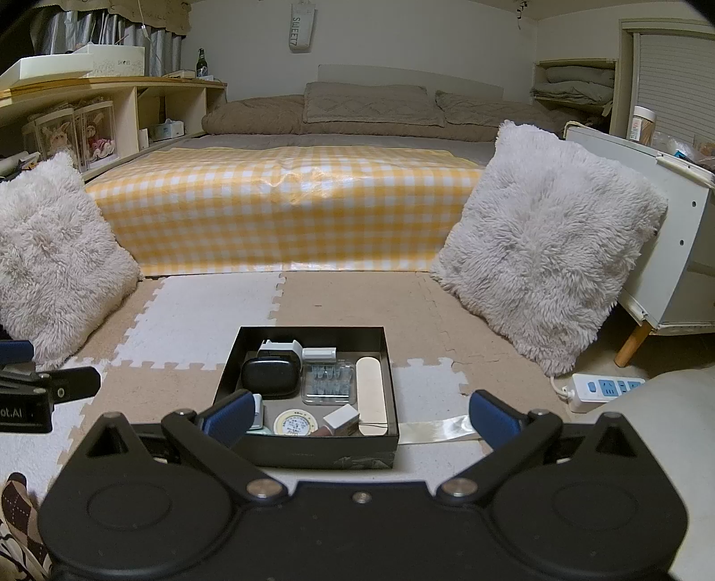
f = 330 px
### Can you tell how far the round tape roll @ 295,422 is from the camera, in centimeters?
37.1 cm

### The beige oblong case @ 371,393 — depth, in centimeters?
42.1 cm

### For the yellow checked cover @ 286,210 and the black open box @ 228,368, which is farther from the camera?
the yellow checked cover

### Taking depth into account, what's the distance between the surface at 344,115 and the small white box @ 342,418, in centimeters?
157.3 cm

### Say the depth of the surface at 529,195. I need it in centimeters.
47.0 cm

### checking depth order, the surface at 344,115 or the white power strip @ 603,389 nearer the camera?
the white power strip @ 603,389

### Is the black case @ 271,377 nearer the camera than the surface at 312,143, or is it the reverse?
the black case @ 271,377

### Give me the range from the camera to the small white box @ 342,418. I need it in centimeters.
36.4 cm

